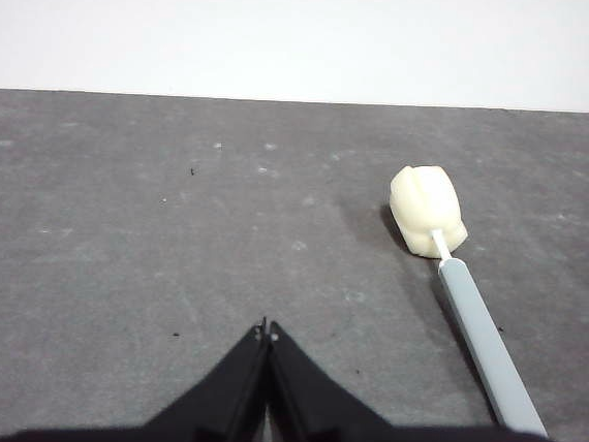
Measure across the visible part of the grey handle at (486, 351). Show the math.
True span: about 1.9 cm
Edges: (473, 358), (503, 343)
Span in pixels = sqrt((503 - 473)^2 + (358 - 343)^2) = 34 px
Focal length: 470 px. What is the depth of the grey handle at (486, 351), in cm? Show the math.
Distance = focal length * true span / span in pixels = 470 * 1.9 / 34 = 26.3 cm
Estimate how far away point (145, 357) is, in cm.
27.4
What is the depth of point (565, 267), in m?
0.391
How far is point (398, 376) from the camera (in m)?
0.277
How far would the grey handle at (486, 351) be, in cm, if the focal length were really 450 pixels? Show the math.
Distance = focal length * true span / span in pixels = 450 * 1.9 / 34 = 25.1 cm
